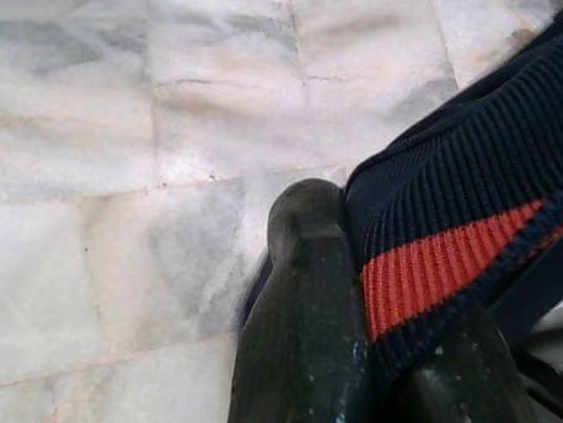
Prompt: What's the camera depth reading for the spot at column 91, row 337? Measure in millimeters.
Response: Looks like 708 mm.

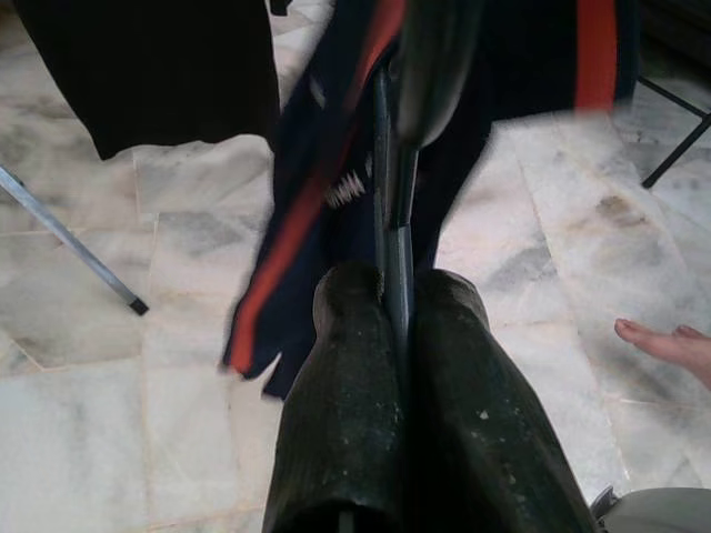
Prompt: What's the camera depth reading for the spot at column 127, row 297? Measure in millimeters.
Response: Looks like 833 mm.

